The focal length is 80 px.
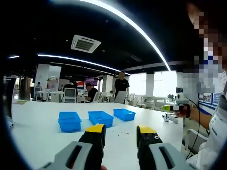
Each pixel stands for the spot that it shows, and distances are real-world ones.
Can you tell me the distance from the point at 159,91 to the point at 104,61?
3.538 metres

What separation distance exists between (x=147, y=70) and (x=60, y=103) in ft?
15.033

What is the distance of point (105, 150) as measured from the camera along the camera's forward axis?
203 mm

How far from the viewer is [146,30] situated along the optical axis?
1.510 metres

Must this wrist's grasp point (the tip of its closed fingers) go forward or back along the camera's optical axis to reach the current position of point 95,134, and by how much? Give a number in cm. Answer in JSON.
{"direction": "back", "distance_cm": 4.8}

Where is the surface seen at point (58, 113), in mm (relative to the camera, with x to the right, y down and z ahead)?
(-500, 186, 453)

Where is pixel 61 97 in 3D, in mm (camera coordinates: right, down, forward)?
(-2321, 274, 2377)

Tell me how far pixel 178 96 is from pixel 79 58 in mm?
4018

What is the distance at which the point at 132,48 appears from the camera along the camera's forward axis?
8.306 feet

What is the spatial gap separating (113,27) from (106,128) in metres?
2.249

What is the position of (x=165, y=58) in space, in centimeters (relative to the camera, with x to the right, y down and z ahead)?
(216.9, -153.4, 275.6)

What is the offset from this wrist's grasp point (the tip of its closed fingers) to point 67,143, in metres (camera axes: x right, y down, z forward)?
(-0.199, 0.152, 0.059)

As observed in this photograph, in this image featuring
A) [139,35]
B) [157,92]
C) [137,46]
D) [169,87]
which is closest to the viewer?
[139,35]

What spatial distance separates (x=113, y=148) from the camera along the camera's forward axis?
217 millimetres

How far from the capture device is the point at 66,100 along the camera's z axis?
2.074 meters

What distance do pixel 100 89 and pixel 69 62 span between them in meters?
2.816

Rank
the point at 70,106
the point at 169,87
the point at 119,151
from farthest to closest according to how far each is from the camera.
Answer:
the point at 169,87 → the point at 70,106 → the point at 119,151

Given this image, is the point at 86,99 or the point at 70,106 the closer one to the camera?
the point at 70,106

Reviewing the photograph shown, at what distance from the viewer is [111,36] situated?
6.227 ft

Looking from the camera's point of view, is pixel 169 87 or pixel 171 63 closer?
pixel 171 63

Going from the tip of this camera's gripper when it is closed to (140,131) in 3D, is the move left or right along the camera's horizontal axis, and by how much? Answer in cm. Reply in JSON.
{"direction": "right", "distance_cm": 3.1}

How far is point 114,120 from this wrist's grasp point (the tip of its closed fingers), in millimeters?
428

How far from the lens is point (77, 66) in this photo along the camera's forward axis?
4.223 meters

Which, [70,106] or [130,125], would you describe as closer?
[130,125]

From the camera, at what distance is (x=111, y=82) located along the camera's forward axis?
5412mm

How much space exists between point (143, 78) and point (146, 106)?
1.788m

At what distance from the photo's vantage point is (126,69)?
15.264 ft
